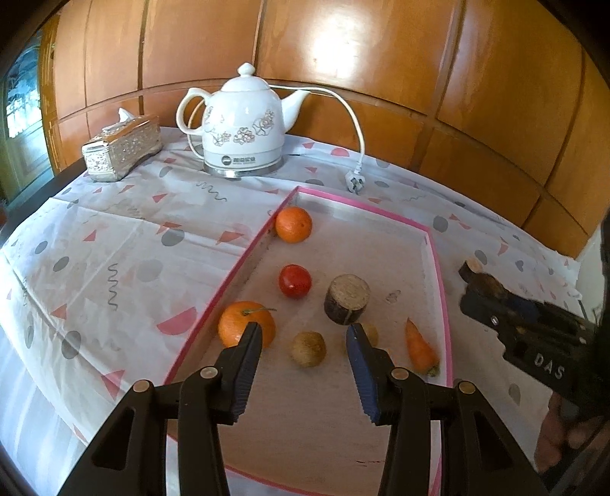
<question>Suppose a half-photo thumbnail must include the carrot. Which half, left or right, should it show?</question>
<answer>right</answer>
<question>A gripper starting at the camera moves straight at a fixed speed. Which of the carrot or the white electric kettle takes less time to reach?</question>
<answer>the carrot</answer>
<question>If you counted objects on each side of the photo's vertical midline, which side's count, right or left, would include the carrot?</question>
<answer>right</answer>
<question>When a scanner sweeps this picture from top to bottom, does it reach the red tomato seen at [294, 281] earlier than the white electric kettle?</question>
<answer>no</answer>
